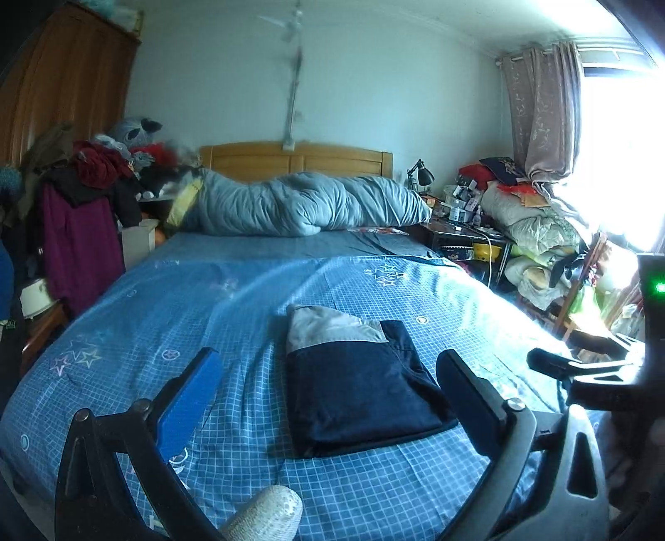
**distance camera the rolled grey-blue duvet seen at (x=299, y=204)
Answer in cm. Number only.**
128.3

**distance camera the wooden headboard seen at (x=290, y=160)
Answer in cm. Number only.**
177.7

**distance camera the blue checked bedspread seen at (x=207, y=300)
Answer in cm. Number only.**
72.7

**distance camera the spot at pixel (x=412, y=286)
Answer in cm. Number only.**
86.4

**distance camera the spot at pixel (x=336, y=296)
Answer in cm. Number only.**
78.7

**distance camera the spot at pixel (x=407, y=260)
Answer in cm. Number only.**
109.3

